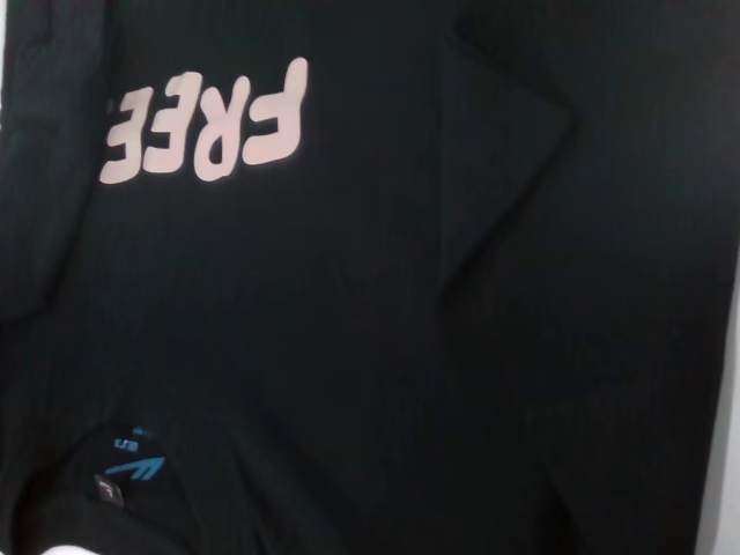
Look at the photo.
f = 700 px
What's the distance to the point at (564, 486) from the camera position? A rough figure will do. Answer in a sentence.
From where the picture was taken, the point at (564, 486) is about 20 centimetres away.
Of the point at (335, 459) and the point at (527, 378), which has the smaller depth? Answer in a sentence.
When the point at (335, 459) and the point at (527, 378) are compared by distance to the camera, the closer is the point at (527, 378).
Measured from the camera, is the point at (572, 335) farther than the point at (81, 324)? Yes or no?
No
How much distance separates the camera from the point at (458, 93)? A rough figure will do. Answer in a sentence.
The camera sees the point at (458, 93) at a depth of 25 centimetres.
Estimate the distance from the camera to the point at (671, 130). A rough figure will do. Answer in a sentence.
The camera sees the point at (671, 130) at a depth of 21 centimetres.
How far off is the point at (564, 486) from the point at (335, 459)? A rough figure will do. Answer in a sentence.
The direct distance between the point at (335, 459) and the point at (564, 486) works out to 9 centimetres.
